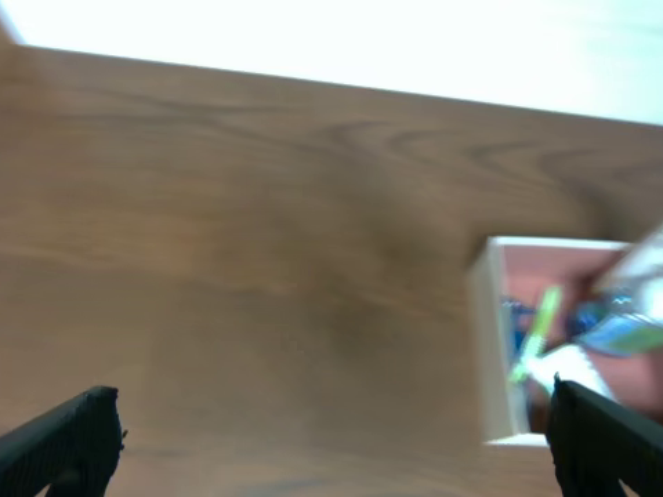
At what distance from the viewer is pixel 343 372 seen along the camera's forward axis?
0.480 meters

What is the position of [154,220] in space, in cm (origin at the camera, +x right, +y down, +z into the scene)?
(-22.5, -3.6, 56.6)

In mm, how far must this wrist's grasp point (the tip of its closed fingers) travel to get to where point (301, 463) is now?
386

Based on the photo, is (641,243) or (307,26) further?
(307,26)

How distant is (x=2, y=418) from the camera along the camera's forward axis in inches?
17.63

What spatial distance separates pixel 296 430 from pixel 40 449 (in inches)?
16.01

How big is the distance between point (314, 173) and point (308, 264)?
137 mm

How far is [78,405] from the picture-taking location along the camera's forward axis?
3.31 inches

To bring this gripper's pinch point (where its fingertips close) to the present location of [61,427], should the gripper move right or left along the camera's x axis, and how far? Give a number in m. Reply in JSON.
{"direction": "left", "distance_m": 0.046}

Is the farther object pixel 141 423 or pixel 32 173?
pixel 32 173

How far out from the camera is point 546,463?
0.443 meters

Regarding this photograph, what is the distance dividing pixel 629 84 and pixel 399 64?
31.3 centimetres

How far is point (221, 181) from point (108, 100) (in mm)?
240

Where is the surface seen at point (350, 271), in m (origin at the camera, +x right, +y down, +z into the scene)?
(0.022, 0.027, 0.538)

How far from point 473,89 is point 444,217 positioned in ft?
0.718

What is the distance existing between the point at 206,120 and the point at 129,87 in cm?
14.3

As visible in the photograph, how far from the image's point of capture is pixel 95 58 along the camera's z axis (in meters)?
0.705

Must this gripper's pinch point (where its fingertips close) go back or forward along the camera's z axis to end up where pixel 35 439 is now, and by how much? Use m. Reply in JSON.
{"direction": "back", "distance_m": 0.022}

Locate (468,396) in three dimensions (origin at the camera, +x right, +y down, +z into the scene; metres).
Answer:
(0.144, 0.156, 0.471)

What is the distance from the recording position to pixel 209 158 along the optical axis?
61.5 cm

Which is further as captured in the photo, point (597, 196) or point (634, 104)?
point (634, 104)

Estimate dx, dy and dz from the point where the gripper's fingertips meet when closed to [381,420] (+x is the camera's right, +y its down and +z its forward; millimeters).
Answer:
(53, 142, 363)

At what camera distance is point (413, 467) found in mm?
438

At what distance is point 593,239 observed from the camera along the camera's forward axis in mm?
568

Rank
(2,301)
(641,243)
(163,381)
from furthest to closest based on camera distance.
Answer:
(2,301)
(163,381)
(641,243)

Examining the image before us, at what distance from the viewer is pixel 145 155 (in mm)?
616

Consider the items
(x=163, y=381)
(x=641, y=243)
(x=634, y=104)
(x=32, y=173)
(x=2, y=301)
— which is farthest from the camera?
(x=634, y=104)
